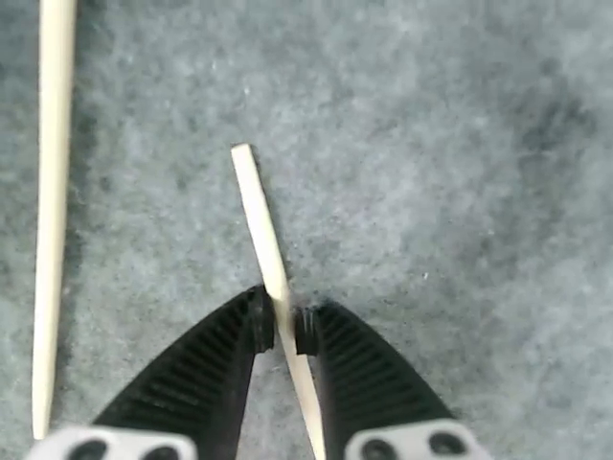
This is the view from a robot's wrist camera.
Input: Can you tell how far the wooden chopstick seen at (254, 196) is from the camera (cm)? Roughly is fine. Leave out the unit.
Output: 12
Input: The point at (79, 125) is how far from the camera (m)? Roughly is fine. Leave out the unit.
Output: 0.12
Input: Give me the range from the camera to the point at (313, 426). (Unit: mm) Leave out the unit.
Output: 158
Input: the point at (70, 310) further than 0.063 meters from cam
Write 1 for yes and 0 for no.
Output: 1
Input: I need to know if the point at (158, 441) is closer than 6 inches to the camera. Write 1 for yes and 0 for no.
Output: 1
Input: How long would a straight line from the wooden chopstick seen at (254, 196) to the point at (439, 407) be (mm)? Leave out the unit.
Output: 71
